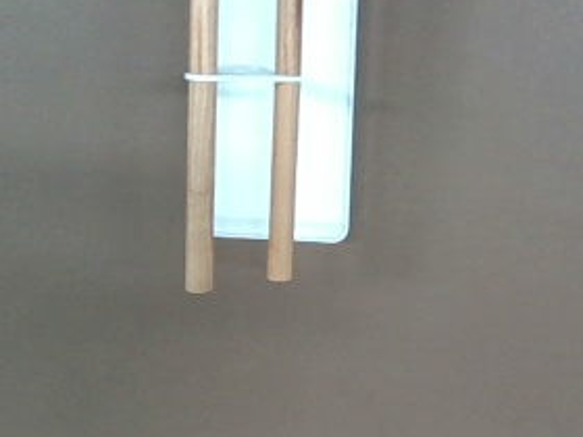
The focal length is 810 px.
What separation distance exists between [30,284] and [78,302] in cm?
3.6

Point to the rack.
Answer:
(265, 71)

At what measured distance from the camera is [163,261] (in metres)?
0.60

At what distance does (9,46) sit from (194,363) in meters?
0.26

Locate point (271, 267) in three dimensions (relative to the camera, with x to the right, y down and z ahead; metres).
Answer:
(-0.010, 0.028, 0.486)

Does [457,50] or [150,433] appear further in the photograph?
[150,433]

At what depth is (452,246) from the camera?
0.57m

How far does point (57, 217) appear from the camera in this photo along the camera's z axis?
1.987 ft

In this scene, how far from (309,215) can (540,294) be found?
17.5cm

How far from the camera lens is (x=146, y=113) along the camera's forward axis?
0.58 m

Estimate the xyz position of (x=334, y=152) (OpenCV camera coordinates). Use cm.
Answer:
(3.1, -4.5, 55.6)

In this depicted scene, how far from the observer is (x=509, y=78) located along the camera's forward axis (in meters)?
0.54

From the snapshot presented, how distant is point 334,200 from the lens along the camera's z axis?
0.56 meters

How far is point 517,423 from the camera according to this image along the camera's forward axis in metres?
0.59

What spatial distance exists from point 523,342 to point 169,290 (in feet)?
0.85

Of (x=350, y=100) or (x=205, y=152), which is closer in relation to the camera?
(x=205, y=152)

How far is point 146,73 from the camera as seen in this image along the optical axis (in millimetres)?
575

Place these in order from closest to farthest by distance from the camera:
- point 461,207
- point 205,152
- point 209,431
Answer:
point 205,152 → point 461,207 → point 209,431
